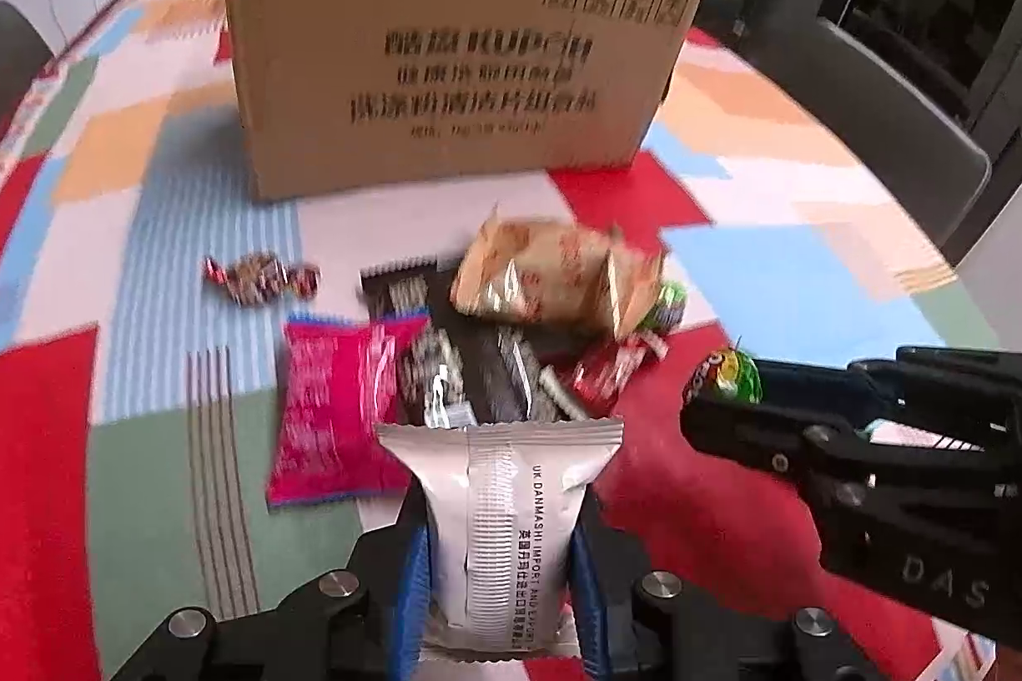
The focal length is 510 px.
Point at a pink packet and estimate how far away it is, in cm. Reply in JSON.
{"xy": [339, 370], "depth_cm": 16.3}
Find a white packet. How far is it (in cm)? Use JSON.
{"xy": [502, 486], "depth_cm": 9.8}
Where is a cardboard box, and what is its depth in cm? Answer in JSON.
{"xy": [414, 35], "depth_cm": 19.1}
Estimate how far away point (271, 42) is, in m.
0.170
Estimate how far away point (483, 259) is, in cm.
20.4
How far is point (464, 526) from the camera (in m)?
0.096
